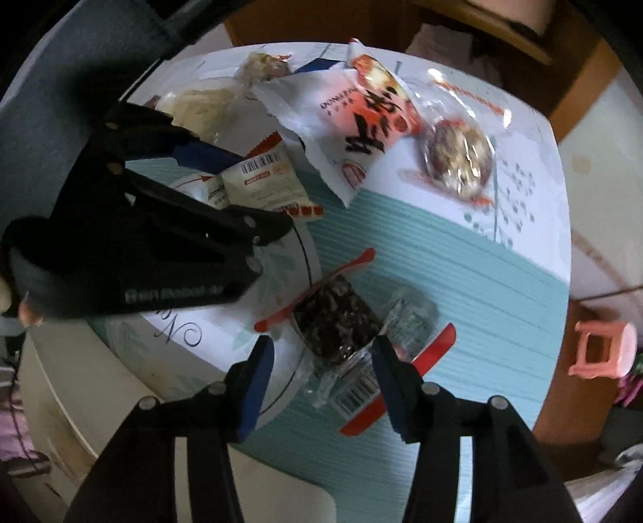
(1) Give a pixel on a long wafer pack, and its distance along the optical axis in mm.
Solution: I can't tell, because I don't see any long wafer pack.
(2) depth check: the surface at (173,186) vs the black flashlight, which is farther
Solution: I don't see any black flashlight in this image.
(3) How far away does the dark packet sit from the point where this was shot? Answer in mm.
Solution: approximately 132mm
